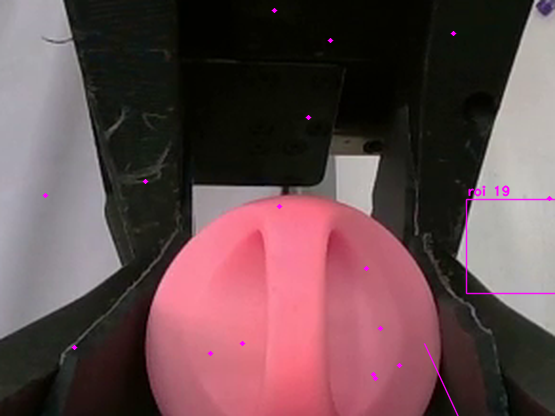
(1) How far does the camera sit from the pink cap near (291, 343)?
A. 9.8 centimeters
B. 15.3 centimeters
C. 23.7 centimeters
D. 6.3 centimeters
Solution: A.
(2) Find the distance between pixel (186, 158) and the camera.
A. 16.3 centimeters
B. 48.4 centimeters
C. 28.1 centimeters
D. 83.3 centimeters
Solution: A.
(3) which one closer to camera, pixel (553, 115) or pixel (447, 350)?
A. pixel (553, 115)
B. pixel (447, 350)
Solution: B.
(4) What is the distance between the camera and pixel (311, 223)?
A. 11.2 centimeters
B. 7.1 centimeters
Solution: A.
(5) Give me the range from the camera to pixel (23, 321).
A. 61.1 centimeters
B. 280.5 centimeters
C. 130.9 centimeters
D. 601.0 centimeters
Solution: A.
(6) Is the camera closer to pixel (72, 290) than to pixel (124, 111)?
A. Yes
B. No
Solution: B.
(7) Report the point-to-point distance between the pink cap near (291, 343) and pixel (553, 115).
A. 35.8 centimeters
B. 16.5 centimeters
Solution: A.
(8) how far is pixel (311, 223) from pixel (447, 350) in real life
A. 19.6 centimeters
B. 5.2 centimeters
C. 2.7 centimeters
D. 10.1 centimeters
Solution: C.
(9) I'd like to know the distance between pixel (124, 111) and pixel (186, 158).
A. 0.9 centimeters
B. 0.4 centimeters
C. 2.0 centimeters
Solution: C.
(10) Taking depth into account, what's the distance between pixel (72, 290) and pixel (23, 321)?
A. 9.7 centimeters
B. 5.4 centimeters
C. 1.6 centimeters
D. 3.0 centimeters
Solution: B.
